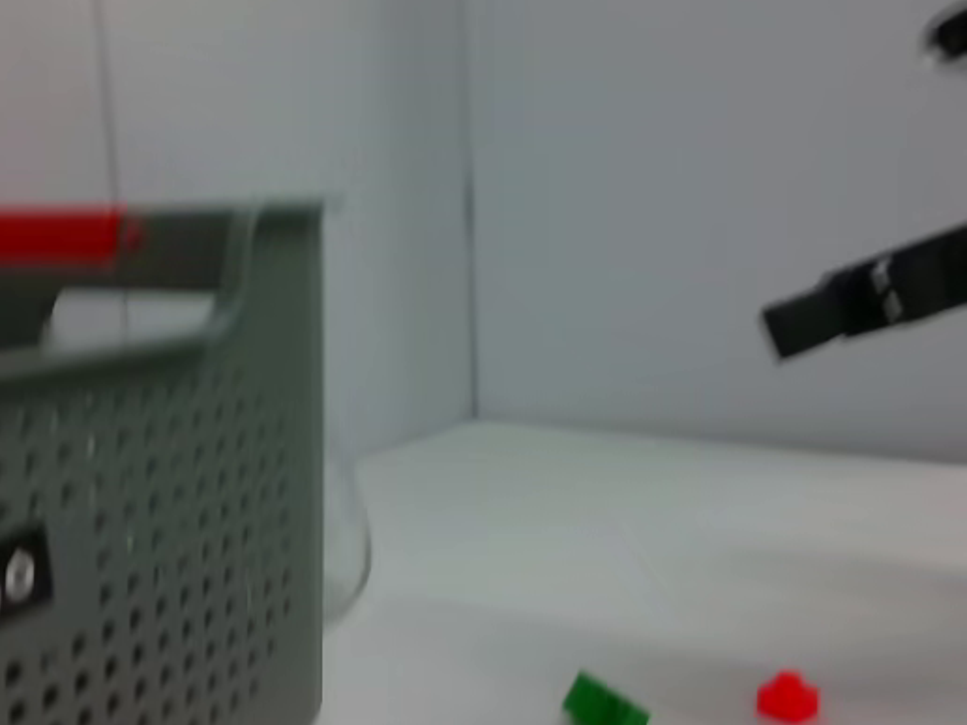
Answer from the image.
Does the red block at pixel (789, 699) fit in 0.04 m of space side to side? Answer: Yes.
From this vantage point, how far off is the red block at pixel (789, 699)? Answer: 0.416 m.
